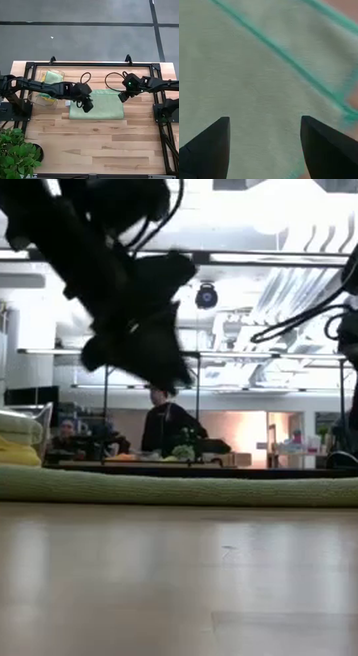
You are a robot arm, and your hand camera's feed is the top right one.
The real-world distance between the stitched hem at (296, 66) and point (328, 66) is approximately 0.022 meters.
The real-world distance between point (315, 124) and point (327, 26) is approximately 0.091 meters.
The real-world distance between point (283, 106) and point (198, 50) is approximately 0.087 meters.
The real-world distance between point (331, 3) and point (331, 13) is approximately 0.007 meters.
In camera coordinates, the stitched hem at (296, 66) has a depth of 0.169 meters.
Comparing point (327, 26) with point (315, 124), the nearer to the camera is point (315, 124).
The depth of point (328, 66) is 0.163 meters.
Measured from the camera, point (331, 13) is 0.163 meters away.
